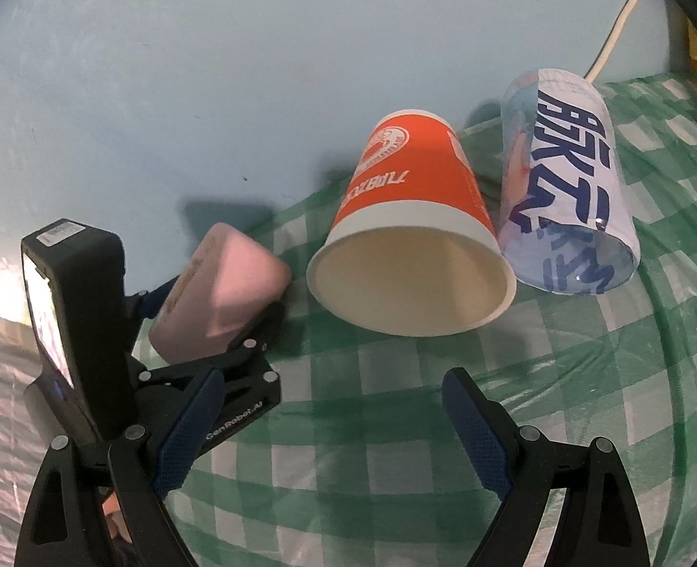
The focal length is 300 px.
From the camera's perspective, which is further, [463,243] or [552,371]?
[552,371]

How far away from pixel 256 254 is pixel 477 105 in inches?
7.77

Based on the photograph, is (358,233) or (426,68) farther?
(426,68)

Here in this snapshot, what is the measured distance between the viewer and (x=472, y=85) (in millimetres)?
169

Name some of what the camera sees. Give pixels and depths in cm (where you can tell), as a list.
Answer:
- white cable (612,36)
- pink cup (221,297): 16.9 cm
- orange paper cup (414,249): 16.6 cm

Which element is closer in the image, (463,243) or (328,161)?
(463,243)

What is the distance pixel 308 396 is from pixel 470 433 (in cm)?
11.7

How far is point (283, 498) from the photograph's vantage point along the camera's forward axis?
15.4 cm

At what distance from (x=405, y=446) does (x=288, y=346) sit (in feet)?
0.342

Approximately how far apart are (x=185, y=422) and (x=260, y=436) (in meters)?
0.130

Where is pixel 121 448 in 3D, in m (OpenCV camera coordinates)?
(-0.059, 0.043, 0.052)

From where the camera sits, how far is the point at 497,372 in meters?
0.130

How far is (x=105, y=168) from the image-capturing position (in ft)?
0.583

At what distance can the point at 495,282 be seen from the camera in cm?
11.3

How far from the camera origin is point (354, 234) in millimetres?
94

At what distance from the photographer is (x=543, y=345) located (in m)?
0.122

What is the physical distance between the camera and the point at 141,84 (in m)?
0.130

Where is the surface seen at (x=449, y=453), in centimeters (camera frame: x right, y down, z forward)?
(5.1, 8.4, 12.5)
